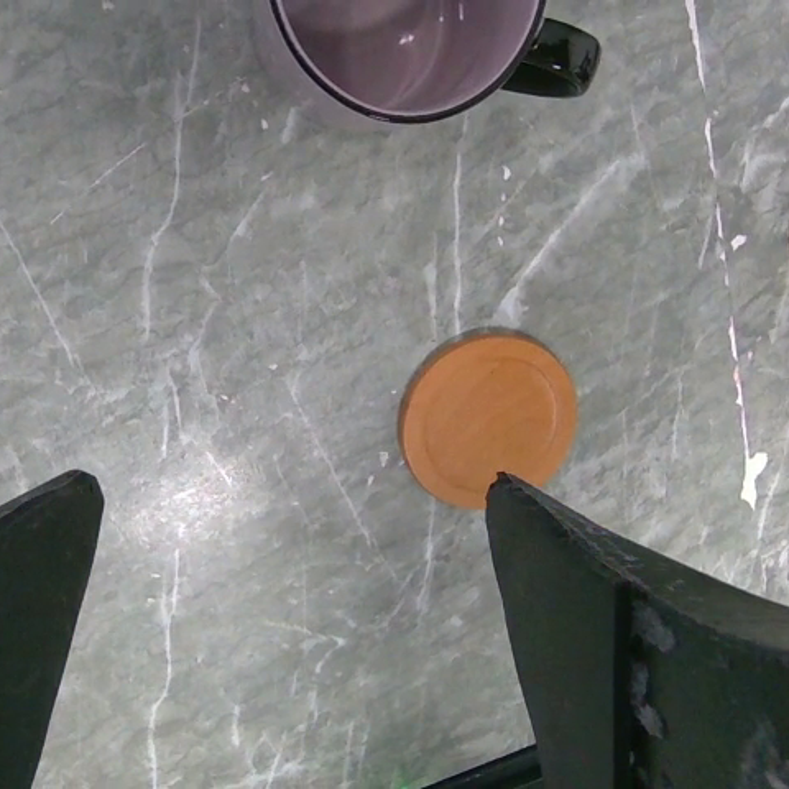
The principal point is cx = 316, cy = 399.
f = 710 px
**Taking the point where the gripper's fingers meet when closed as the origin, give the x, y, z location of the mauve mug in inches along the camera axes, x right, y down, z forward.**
(1.3, -6.2, 5.7)

